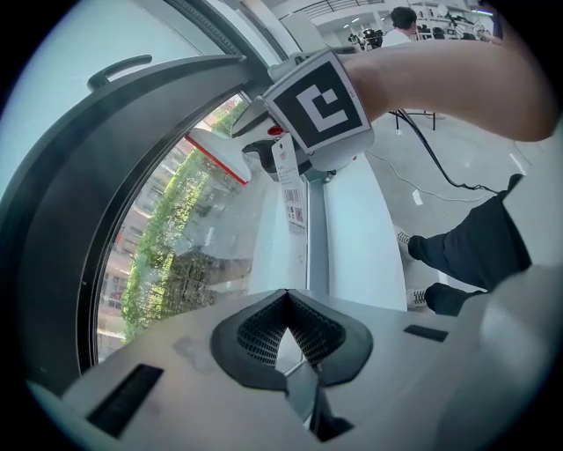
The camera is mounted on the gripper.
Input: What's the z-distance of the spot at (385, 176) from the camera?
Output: ~95.6 centimeters
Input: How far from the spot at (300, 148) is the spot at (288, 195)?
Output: ~4.7 centimeters
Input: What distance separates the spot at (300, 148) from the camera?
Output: ~10.3 centimeters
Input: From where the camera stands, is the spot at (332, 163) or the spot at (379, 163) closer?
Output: the spot at (332, 163)
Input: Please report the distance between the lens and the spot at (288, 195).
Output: ~13.3 centimeters
